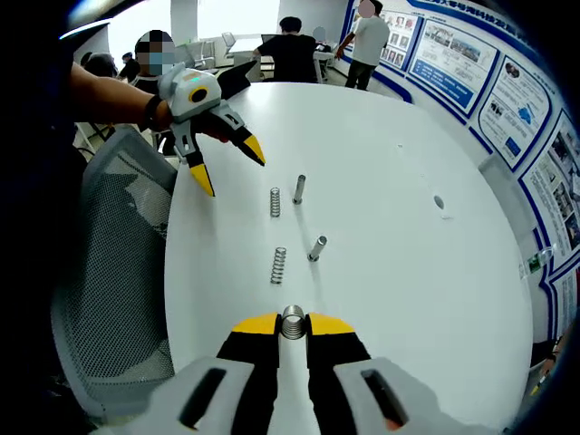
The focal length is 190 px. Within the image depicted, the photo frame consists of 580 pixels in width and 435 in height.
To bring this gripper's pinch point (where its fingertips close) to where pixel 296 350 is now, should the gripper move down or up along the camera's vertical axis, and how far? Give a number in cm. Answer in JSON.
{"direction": "down", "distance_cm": 10.0}

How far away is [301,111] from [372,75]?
3.139 metres

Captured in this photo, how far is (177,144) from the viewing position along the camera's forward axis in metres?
0.211

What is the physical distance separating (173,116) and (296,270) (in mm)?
279

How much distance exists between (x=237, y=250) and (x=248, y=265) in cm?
2.9

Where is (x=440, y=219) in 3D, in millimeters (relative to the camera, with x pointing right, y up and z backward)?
(343, 10, -351)

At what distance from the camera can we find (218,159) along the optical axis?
0.363 meters

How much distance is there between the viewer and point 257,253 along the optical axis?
10.68 inches

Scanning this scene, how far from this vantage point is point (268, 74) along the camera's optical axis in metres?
2.456

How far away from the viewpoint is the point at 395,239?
12.14 inches

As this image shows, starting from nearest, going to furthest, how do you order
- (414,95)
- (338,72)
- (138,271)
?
1. (138,271)
2. (414,95)
3. (338,72)

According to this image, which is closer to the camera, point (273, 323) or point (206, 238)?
point (273, 323)

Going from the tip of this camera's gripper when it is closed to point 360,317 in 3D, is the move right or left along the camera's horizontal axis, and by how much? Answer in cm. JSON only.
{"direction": "right", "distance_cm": 9.0}

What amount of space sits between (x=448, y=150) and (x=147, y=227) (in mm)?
991

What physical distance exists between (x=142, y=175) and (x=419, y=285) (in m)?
0.530

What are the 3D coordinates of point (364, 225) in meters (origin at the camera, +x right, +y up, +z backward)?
(0.123, -0.002, -0.316)

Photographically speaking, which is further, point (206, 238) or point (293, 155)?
point (293, 155)

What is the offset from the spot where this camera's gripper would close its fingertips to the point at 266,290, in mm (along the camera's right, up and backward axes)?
(-40, -28, -120)

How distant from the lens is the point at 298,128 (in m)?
0.447

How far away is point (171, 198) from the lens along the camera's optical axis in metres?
0.334

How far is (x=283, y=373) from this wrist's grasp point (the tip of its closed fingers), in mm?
145

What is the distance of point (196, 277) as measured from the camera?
241 millimetres

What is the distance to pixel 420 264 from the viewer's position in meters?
0.288

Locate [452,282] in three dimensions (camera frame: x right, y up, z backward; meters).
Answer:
(0.320, -0.117, -0.273)

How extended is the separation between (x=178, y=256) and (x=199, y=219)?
7.1 cm

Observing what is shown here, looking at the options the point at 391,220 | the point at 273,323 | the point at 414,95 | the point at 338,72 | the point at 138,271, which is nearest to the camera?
the point at 273,323

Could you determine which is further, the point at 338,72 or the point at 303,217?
the point at 338,72
